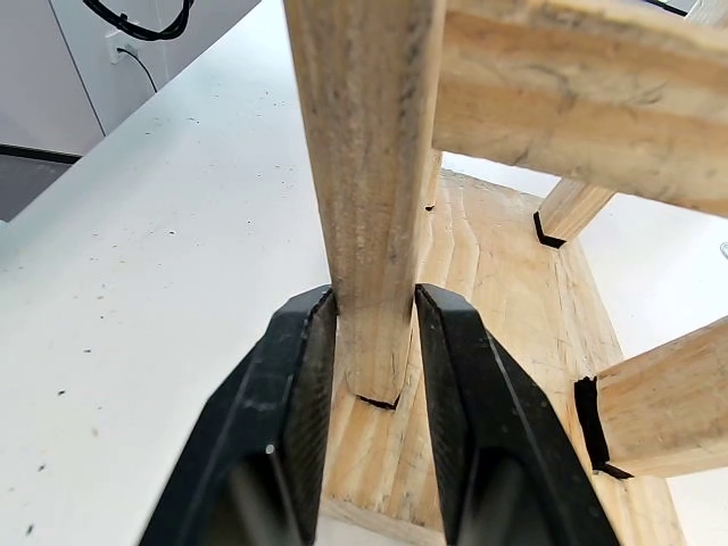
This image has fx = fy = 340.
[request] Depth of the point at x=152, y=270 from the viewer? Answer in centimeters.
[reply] 18.2 centimeters or so.
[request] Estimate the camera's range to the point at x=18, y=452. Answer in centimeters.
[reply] The point at x=18, y=452 sits about 11.8 centimeters away.
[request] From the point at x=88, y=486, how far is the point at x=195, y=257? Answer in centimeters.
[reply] Just about 11.4 centimeters.
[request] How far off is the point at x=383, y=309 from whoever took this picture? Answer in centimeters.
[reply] Roughly 9.3 centimeters.
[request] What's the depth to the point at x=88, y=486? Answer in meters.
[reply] Somewhere near 0.115 meters.
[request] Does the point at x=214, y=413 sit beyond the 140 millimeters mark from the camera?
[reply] no
